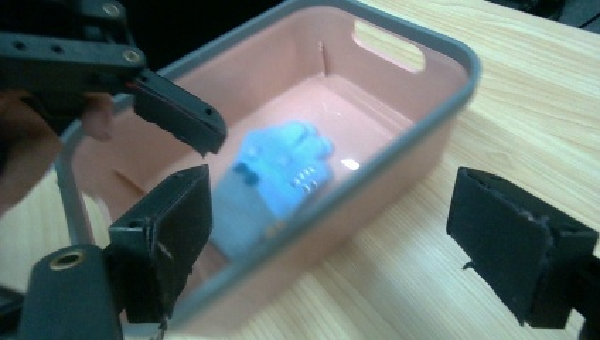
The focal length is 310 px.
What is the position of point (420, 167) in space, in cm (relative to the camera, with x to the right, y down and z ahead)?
(9.1, -0.1, 22.9)

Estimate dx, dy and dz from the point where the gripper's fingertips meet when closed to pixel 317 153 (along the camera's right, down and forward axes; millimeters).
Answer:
(7, -20, 158)

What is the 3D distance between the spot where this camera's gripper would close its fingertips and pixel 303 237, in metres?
0.056

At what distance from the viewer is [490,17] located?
35.5 cm

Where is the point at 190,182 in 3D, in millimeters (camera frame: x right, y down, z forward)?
(-28, 3, 80)

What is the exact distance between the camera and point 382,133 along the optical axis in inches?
11.09

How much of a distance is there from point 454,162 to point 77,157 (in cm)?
29.9

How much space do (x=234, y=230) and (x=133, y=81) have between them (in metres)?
0.135

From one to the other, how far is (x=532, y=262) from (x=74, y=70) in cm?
14.8

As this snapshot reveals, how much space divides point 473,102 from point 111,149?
1.072 feet

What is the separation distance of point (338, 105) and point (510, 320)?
0.724ft

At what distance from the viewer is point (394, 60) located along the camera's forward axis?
263 millimetres

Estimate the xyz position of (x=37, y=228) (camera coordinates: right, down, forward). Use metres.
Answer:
(-0.256, 0.058, 0.298)

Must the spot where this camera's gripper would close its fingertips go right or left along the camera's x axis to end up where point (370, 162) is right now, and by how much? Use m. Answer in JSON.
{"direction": "right", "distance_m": 0.029}

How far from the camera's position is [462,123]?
10.81 inches

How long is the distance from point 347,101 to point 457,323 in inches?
8.38

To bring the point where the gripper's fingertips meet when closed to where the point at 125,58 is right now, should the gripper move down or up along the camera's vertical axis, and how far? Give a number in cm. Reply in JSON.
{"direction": "up", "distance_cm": 4.9}

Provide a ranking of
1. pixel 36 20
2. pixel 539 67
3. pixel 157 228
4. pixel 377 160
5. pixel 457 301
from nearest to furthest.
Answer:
pixel 157 228
pixel 36 20
pixel 377 160
pixel 457 301
pixel 539 67

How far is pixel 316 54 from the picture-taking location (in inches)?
12.98

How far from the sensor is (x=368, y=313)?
201mm

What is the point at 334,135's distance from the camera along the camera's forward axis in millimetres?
291

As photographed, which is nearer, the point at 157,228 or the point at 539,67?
the point at 157,228

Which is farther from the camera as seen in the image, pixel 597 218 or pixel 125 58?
pixel 597 218

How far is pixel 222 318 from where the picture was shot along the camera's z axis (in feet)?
0.591

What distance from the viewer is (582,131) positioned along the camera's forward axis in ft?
0.813

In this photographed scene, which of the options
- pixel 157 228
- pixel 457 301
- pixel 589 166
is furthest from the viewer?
pixel 589 166

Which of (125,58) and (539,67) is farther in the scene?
(539,67)
